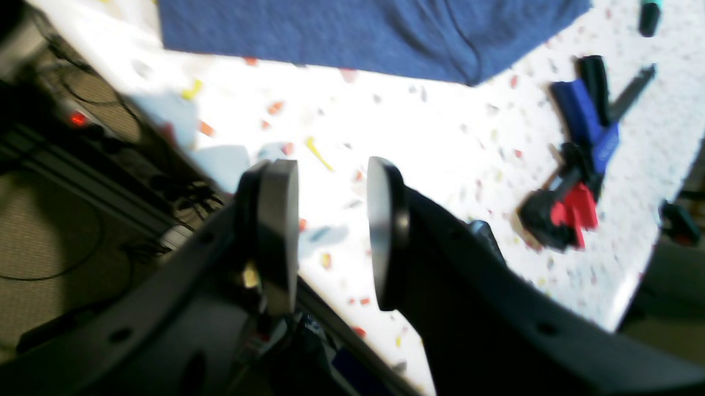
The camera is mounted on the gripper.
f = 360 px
(1) please estimate depth for the speckled desk at column 420, row 124
Round it.
Solution: 10in or so.
